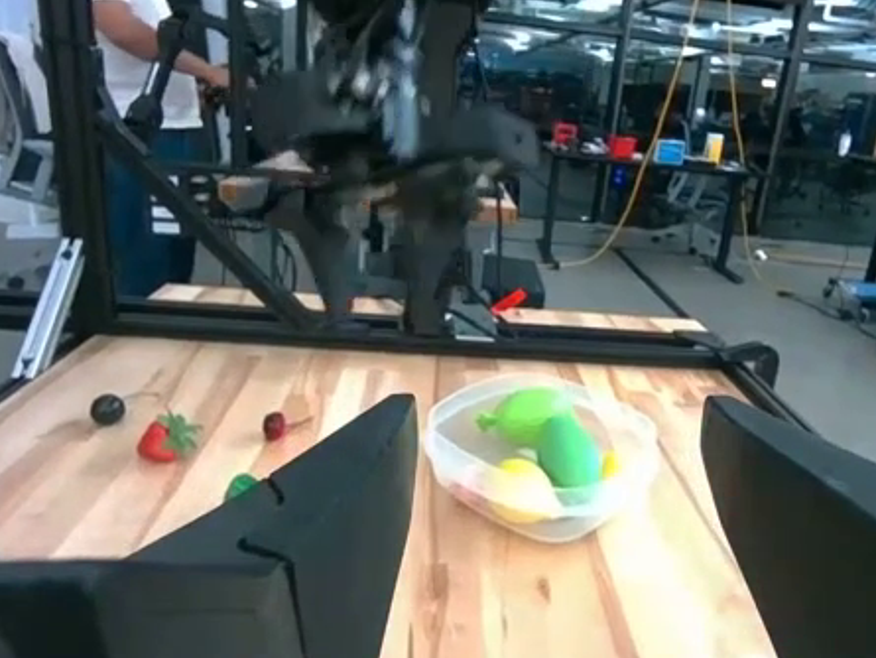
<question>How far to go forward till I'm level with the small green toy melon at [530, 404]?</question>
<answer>Roughly 0.380 metres ahead of the tips.</answer>
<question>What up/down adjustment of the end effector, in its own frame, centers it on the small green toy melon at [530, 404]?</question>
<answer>Move 0.204 metres down.</answer>
